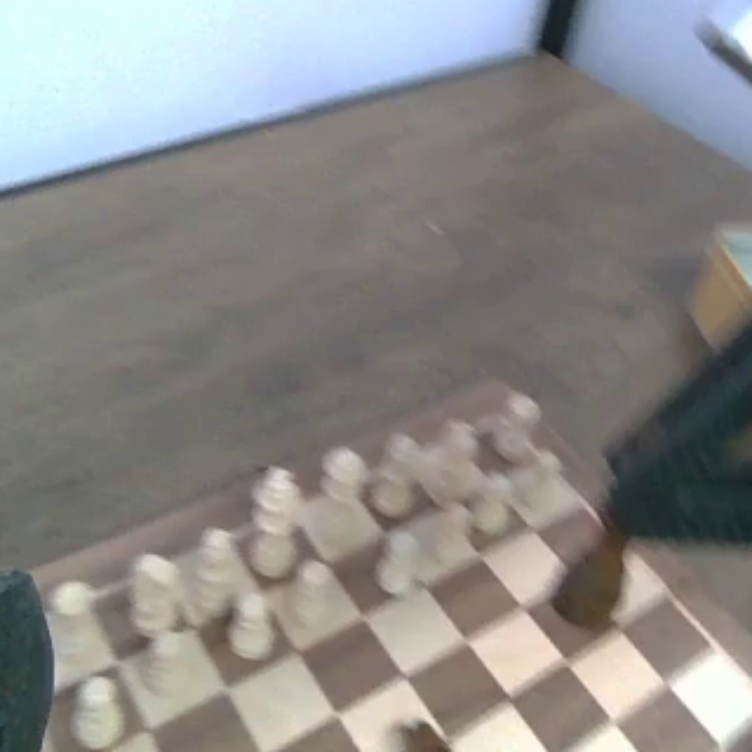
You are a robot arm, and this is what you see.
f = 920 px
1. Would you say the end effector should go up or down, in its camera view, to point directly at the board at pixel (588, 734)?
Down
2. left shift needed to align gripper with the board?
No
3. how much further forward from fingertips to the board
176 millimeters
